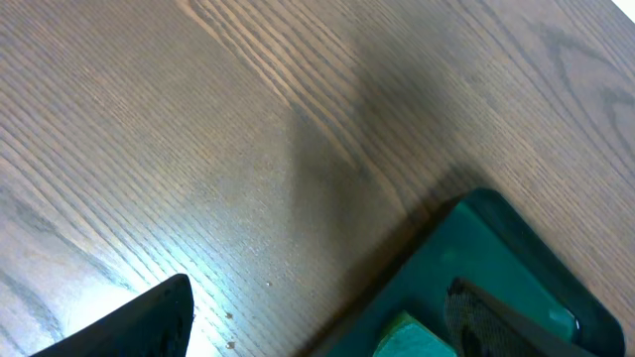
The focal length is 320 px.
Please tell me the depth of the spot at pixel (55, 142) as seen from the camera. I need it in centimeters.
The spot at pixel (55, 142) sits about 24.0 centimeters away.
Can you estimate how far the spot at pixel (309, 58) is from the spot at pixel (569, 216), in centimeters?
Around 29.1 centimeters.
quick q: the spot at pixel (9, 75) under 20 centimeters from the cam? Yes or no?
no
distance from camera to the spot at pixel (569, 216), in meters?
Estimated at 0.310 meters.
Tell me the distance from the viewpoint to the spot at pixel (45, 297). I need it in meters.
Close to 0.227 meters.
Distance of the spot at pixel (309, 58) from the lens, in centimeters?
Its depth is about 28.4 centimeters.
